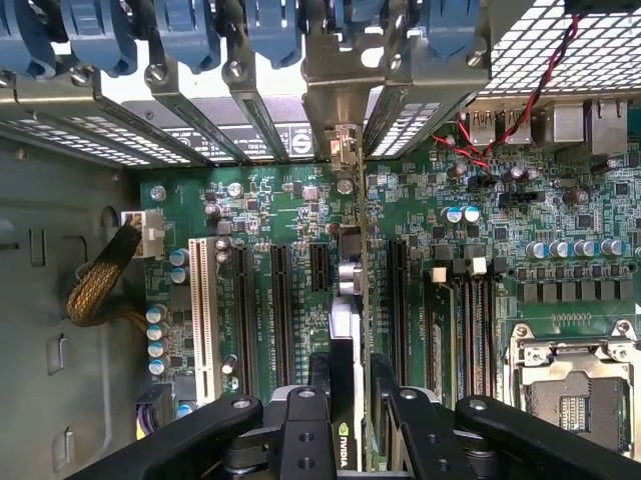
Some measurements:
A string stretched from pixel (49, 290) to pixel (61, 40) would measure 3.8 inches.
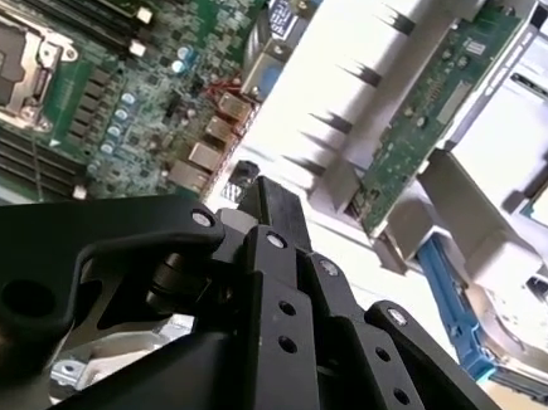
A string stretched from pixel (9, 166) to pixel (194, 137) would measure 5.5 inches.
